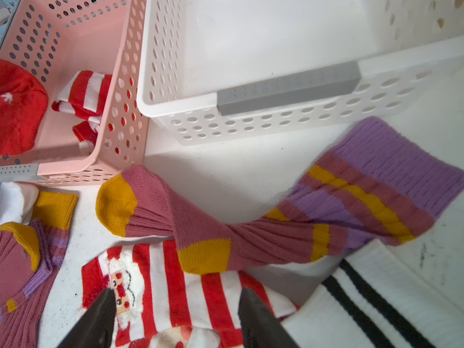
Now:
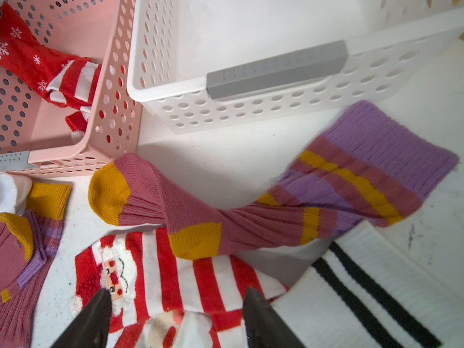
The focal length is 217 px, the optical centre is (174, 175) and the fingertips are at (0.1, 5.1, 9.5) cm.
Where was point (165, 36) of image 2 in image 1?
[172, 48]
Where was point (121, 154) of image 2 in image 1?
[129, 165]
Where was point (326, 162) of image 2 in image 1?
[336, 177]
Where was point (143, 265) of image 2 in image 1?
[151, 279]
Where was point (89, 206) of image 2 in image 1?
[96, 217]
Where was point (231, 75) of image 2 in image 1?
[242, 93]
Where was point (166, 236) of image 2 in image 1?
[175, 250]
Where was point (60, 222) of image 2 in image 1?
[67, 232]
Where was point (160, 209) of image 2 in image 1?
[168, 222]
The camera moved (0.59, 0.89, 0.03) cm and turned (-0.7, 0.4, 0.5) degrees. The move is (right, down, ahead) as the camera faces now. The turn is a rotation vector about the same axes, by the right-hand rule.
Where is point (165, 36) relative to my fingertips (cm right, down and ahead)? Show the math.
Same point in image 1: (172, 48)
Lens distortion: small
Corrected for the turn = (172, 48) rotated by (0.7, -0.4, -0.5) degrees = (169, 44)
Parallax in y = 44 - 36 = 8 px, too small to triangulate
Estimated depth: about 24.3 cm
Right of the camera: about -1.1 cm
Down from the camera: about -14.6 cm
From the fingertips = (right, down, depth) - fingertips = (-1.1, -14.6, 24.3) - (0.1, 5.1, 9.5) = (-1.2, -19.7, 14.8) cm
Between the fingers? no
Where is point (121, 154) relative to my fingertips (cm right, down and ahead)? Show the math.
Same point in image 1: (129, 165)
Lens distortion: small
Corrected for the turn = (129, 165) rotated by (0.7, -0.4, -0.5) degrees = (127, 163)
Parallax in y = 163 - 154 = 9 px, too small to triangulate
Estimated depth: about 22.5 cm
Right of the camera = (x - centre x) * depth / focal length = (121 - 174) * 22.5 / 217 = -5.5 cm
Down from the camera = (y - centre y) * depth / focal length = (154 - 175) * 22.5 / 217 = -2.2 cm
From the fingertips = (right, down, depth) - fingertips = (-5.5, -2.2, 22.5) - (0.1, 5.1, 9.5) = (-5.6, -7.3, 13.0) cm
Between the fingers? no
